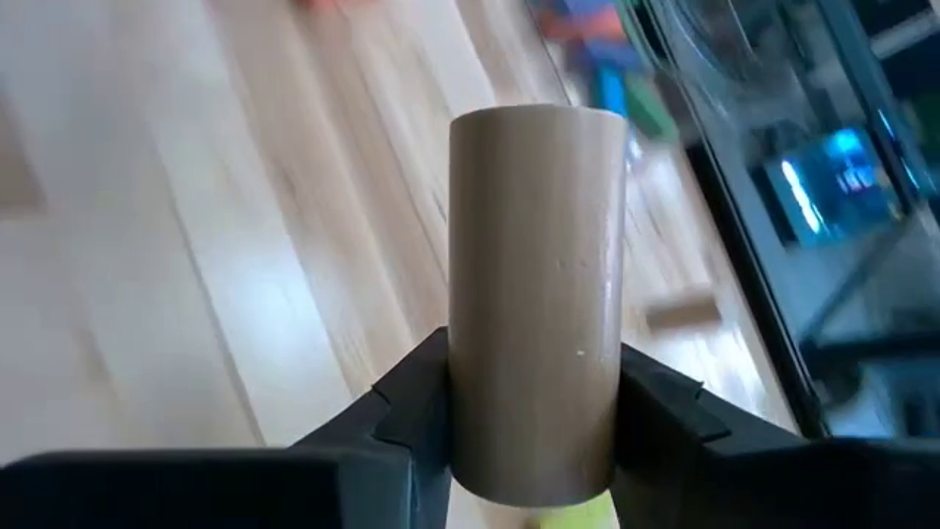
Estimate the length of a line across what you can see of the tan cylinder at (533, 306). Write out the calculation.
Physical size ≈ 2.9 cm
Edges: (450, 306), (620, 306)
Size in pixels = 620 - 450 = 170 px
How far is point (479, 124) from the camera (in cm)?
7.7
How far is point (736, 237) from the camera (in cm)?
47.5
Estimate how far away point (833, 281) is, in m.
2.994
